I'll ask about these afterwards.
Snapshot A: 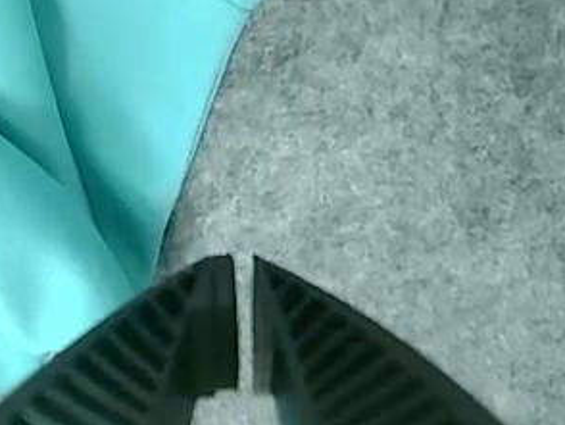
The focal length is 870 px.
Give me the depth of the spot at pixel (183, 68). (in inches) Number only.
6.8
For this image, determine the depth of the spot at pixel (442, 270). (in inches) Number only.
7.5
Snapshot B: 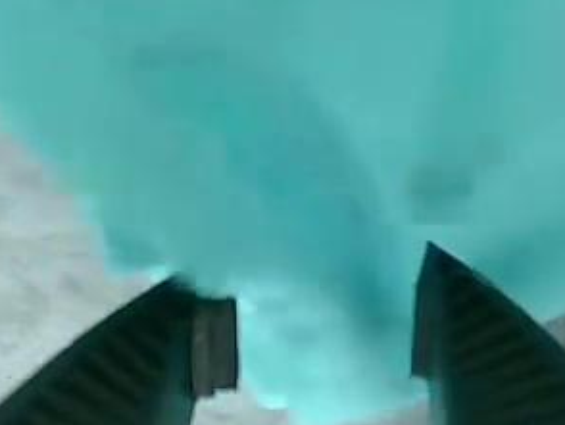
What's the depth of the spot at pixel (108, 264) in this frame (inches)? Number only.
5.9
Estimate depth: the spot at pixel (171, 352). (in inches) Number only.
4.5
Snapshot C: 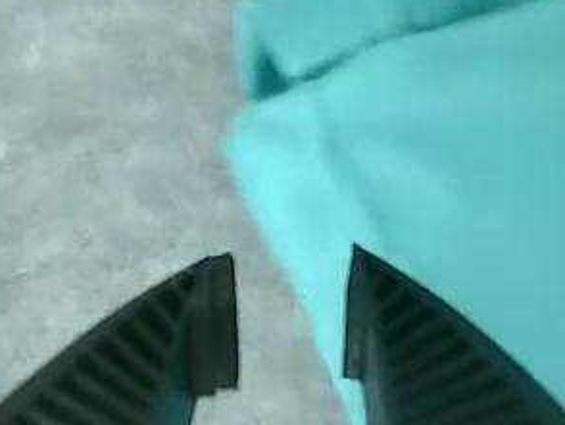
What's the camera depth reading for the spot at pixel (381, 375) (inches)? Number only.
4.2
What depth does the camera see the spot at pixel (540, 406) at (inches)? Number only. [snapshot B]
3.9
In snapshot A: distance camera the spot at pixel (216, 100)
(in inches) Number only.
7.1
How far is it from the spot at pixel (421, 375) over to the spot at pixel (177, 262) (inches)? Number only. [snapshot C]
3.8
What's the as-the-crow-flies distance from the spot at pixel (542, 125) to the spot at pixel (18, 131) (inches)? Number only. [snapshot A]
4.1
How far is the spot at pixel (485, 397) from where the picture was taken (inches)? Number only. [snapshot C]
4.0
